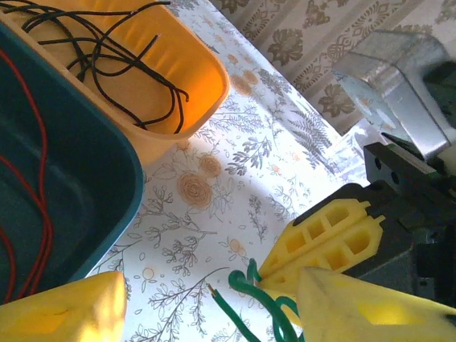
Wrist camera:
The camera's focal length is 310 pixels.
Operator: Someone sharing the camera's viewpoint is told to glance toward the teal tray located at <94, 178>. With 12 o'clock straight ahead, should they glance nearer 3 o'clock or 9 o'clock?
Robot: 9 o'clock
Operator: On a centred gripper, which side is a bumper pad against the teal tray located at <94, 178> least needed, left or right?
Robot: right
